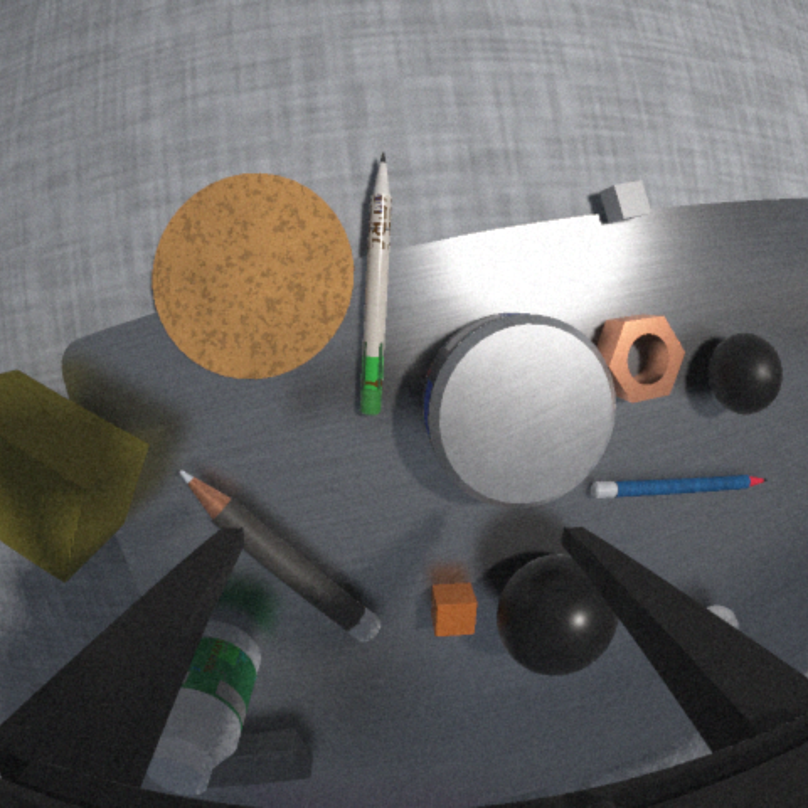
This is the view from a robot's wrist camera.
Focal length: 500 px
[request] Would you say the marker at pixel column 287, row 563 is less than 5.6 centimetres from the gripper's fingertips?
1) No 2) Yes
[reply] 1)
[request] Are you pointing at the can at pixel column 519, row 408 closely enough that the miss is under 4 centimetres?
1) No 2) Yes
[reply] 1)
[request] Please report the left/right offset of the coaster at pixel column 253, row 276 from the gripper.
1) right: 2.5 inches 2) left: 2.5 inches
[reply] 2)
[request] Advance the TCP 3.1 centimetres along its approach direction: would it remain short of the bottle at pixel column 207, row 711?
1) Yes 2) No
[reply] 2)
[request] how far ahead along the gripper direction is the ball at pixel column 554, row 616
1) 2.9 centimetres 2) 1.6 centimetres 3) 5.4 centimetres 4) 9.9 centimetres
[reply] 1)
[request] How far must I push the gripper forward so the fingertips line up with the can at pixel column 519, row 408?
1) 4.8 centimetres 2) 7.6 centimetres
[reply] 1)
